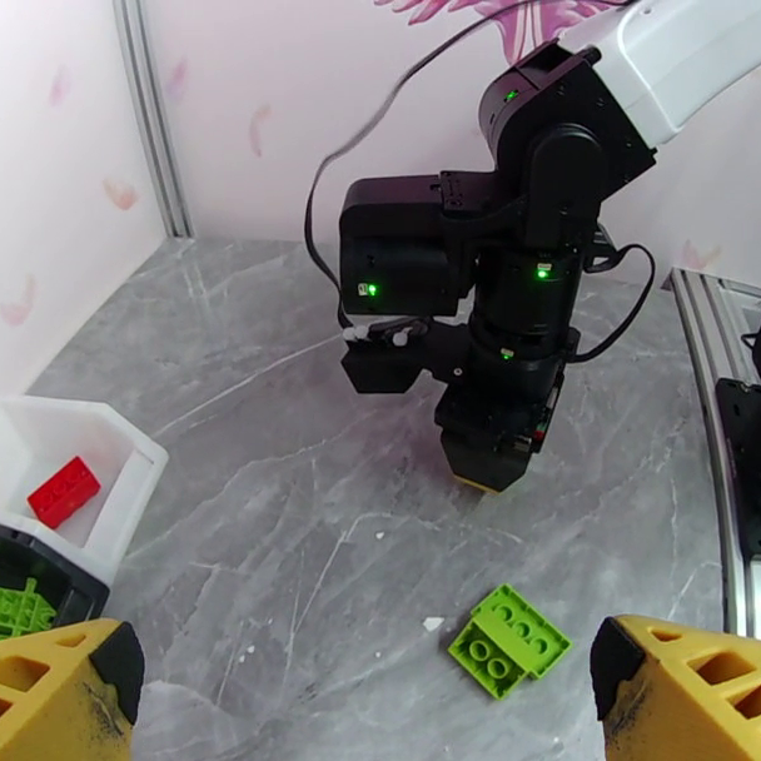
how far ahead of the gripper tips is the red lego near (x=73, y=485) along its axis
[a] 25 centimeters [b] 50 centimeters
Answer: a
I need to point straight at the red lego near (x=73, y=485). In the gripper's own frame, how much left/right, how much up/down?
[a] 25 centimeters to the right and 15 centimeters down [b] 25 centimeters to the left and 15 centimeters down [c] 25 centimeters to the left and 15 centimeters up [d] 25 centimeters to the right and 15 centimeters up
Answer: b
